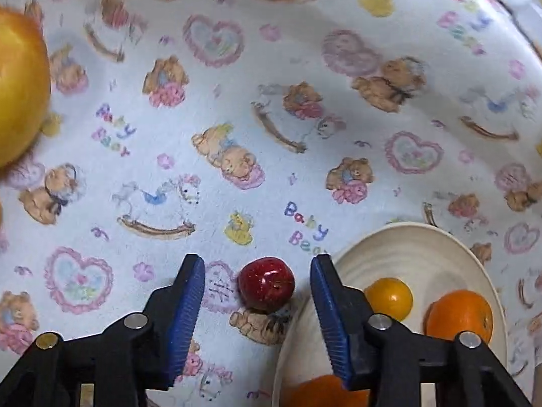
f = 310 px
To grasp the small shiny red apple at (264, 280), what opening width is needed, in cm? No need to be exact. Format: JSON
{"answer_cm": 3}

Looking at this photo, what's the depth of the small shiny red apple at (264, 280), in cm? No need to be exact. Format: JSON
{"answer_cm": 14}

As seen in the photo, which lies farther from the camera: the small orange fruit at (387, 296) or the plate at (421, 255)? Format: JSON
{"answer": "plate"}

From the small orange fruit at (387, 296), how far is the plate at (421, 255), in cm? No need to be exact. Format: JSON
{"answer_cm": 5}

